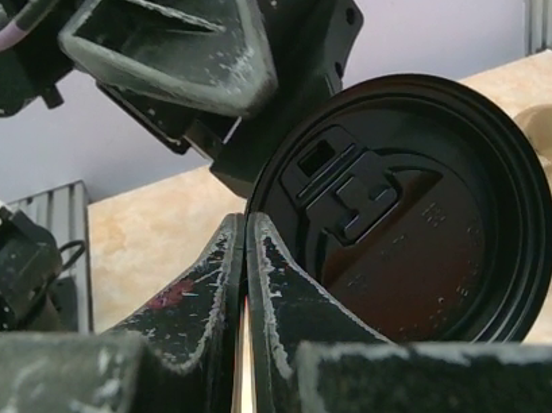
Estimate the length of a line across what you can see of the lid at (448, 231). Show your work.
Physical size ≈ 8.8 cm
Endpoints: (317, 111), (537, 312)
Size in pixels = sqrt((537 - 317)^2 + (312 - 111)^2) = 298 px
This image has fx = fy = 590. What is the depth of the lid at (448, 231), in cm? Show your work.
Depth = focal length * physical size / size in pixels = 590 * 8.8 / 298 = 17.4 cm
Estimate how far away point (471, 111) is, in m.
0.17
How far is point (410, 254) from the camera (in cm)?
17.9
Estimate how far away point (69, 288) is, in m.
0.62
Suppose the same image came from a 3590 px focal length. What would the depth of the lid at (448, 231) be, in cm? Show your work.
Depth = focal length * physical size / size in pixels = 3590 * 8.8 / 298 = 106.0 cm
